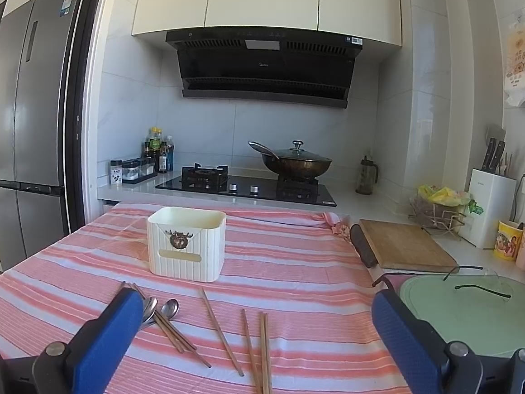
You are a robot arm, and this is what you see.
Before I do anything, I need to know how wide the cream ribbed utensil box is. Give it in centimeters.
Answer: about 16.5cm
What's the distance between the green board at <436, 303> and the cream ribbed utensil box at <187, 240> (centimeters)?
Answer: about 49.3cm
Which is nearer in depth, the wooden cutting board at <398, 246> or the cream ribbed utensil box?
Answer: the cream ribbed utensil box
